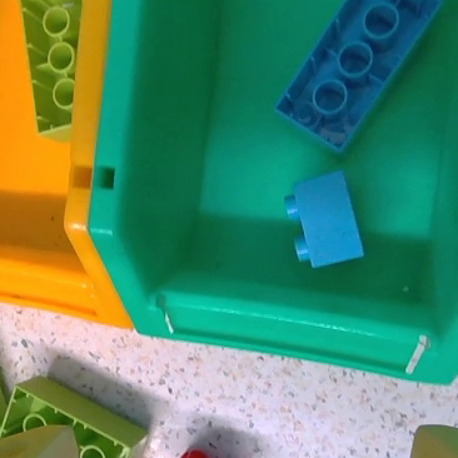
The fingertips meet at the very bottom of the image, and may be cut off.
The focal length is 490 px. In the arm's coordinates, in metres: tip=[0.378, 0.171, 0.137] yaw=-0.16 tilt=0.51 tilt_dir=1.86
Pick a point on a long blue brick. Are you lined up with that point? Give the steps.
Long blue brick: at (359, 56)
Going straight down, the gripper lands at: (298, 363)
Gap right in the image: about 0.022 m
Gap up in the image: about 0.112 m
Image right, in the arm's axes = (cos(yaw), sin(yaw)) = (cos(-0.16), sin(-0.16)) = (0.987, -0.159)
Image up, in the arm's axes = (-sin(yaw), cos(yaw)) = (0.159, 0.987)
Move = gap right * image right + gap up * image up = 0.022 * (0.987, -0.159) + 0.112 * (0.159, 0.987) = (0.040, 0.107) m
Target = tip + move = (0.378, 0.171) + (0.040, 0.107) = (0.418, 0.278) m
Distance to move = sqrt(0.040^2 + 0.107^2) = 0.114 m
Lined up (within 0.02 m)? 0.114 >= 0.02, so no
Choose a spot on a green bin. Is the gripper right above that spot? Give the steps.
Green bin: at (210, 150)
Going straight down, the gripper lands at: (298, 363)
Gap right in the image: about -0.041 m
Gap up in the image: about 0.087 m
Image right, in the arm's axes = (cos(yaw), sin(yaw)) = (cos(-0.16), sin(-0.16)) = (0.987, -0.159)
Image up, in the arm's axes = (-sin(yaw), cos(yaw)) = (0.159, 0.987)
Move = gap right * image right + gap up * image up = -0.041 * (0.987, -0.159) + 0.087 * (0.159, 0.987) = (-0.027, 0.092) m
Target = tip + move = (0.378, 0.171) + (-0.027, 0.092) = (0.351, 0.263) m
Distance to move = sqrt((-0.027)^2 + 0.092^2) = 0.096 m
Lined up (within 0.02 m)? 0.096 >= 0.02, so no
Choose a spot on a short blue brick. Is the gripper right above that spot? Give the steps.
Short blue brick: at (324, 219)
Going straight down, the gripper lands at: (298, 363)
Gap right in the image: about 0.010 m
Gap up in the image: about 0.051 m
Image right, in the arm's axes = (cos(yaw), sin(yaw)) = (cos(-0.16), sin(-0.16)) = (0.987, -0.159)
Image up, in the arm's axes = (-sin(yaw), cos(yaw)) = (0.159, 0.987)
Move = gap right * image right + gap up * image up = 0.010 * (0.987, -0.159) + 0.051 * (0.159, 0.987) = (0.018, 0.049) m
Target = tip + move = (0.378, 0.171) + (0.018, 0.049) = (0.396, 0.220) m
Distance to move = sqrt(0.018^2 + 0.049^2) = 0.052 m
Lined up (within 0.02 m)? 0.052 >= 0.02, so no
